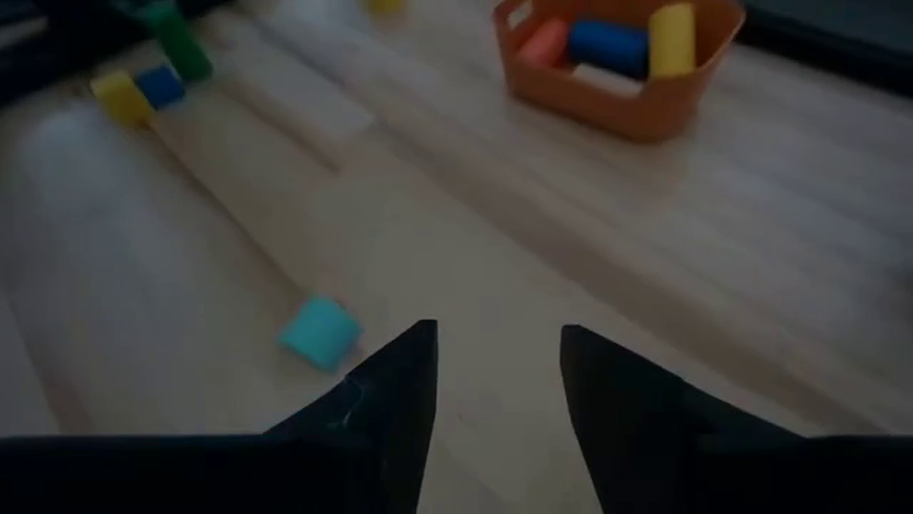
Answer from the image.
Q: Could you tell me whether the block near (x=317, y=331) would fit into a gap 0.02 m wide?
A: No.
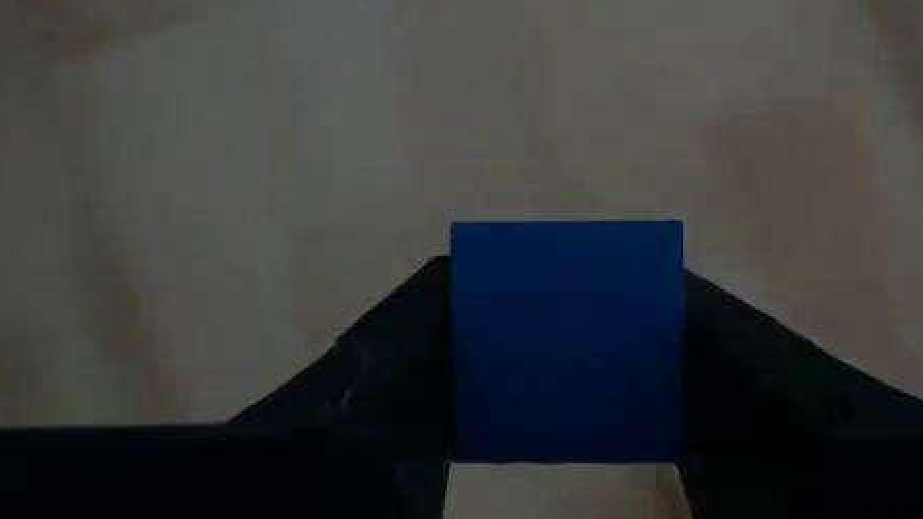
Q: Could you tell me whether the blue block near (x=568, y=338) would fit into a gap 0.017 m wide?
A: No.
